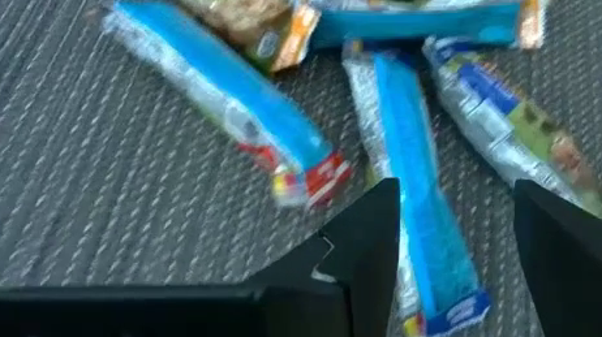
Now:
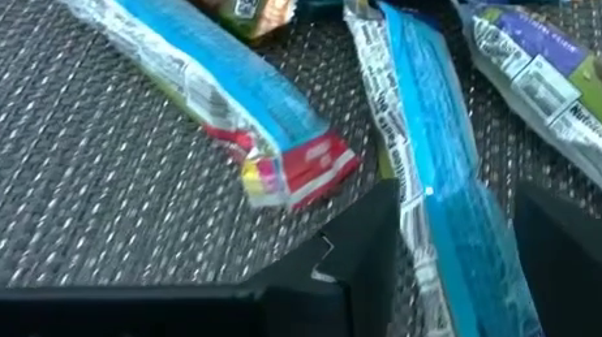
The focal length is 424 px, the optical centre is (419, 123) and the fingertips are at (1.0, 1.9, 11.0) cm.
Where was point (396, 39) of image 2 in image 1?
[382, 83]
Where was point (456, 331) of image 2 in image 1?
[420, 294]
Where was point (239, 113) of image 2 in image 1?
[268, 137]
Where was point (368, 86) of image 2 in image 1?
[359, 117]
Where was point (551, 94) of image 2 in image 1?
[493, 127]
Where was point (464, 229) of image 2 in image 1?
[427, 225]
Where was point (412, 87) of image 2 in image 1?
[393, 122]
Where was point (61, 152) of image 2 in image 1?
[124, 158]
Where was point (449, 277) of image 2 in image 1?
[416, 258]
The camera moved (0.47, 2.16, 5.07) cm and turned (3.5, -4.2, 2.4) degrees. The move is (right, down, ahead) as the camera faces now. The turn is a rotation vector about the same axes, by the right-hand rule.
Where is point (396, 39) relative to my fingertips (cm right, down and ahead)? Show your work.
In image 1: (382, 83)
Lens distortion: small
Without the rotation = (382, 83) rotated by (-3.5, 4.2, -2.4) degrees = (412, 110)
Parallax in y = 110 − 39 = 71 px
Pixels from centre = 110 − 123 = -13 px
Depth = (focal length × move down − pixels from centre × move ahead) ÷ parallax = (424 × 2.16 − (-13) × 5.07) ÷ 71 = (915.84 − (-65.91)) ÷ 71 = 981.75 ÷ 71 = 13.8 cm
Right of the camera = (x − centre x) × depth ÷ focal length = (396 − 419) × 13.8 ÷ 424 = -0.7 cm
Down from the camera = (y − centre y) × depth ÷ focal length = (39 − 123) × 13.8 ÷ 424 = -2.7 cm
Offset = (right, down, depth) − fingertips = (-0.7, -2.7, 13.8) − (1.0, 1.9, 11.0) = (-1.7, -4.6, 2.8) cm
Would closing now pinch that exact spot? no
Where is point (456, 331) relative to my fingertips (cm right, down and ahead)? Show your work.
In image 1: (420, 294)
Lens distortion: small
Without the rotation = (420, 294) rotated by (-3.5, 4.2, -2.4) degrees = (460, 325)
Parallax in y = 325 − 331 = -6 px, too small to triangulate
Depth by eye ≈ 10.6 cm
Right of the camera = (x − centre x) × depth ÷ focal length = (456 − 419) × 10.6 ÷ 424 = 0.9 cm
Down from the camera = (y − centre y) × depth ÷ focal length = (331 − 123) × 10.6 ÷ 424 = 5.2 cm
Offset = (right, down, depth) − fingertips = (0.9, 5.2, 10.6) − (1.0, 1.9, 11.0) = (-0.1, 3.3, -0.4) cm
Would closing now pinch that exact spot? no
